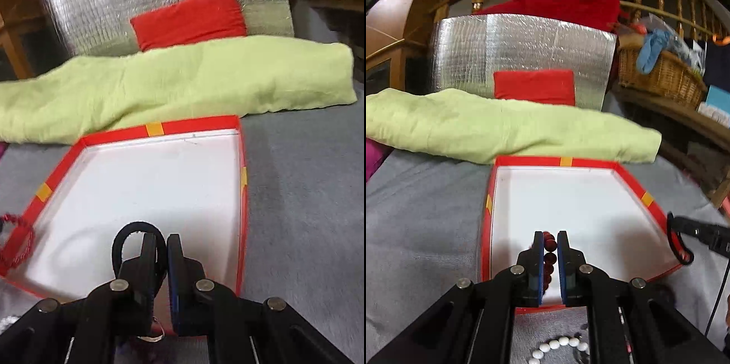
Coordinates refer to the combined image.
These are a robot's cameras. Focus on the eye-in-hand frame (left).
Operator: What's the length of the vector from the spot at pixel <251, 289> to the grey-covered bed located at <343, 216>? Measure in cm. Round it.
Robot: Going straight from the spot at pixel <251, 289> to the grey-covered bed located at <343, 216> covers 12cm.
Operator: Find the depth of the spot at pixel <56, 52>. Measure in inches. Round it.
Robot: From where the picture was taken, the spot at pixel <56, 52> is about 34in away.
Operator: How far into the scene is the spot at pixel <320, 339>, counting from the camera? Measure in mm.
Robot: The camera is separated from the spot at pixel <320, 339> by 48mm.
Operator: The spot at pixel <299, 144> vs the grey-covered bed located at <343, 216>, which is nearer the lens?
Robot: Looking at the spot at pixel <299, 144> and the grey-covered bed located at <343, 216>, what sits nearer the lens is the grey-covered bed located at <343, 216>.
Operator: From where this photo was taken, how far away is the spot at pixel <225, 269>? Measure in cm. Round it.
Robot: Seen from the camera, the spot at pixel <225, 269> lies at a depth of 18cm.
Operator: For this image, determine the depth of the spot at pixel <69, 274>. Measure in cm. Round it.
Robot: The spot at pixel <69, 274> appears at a camera distance of 20cm.
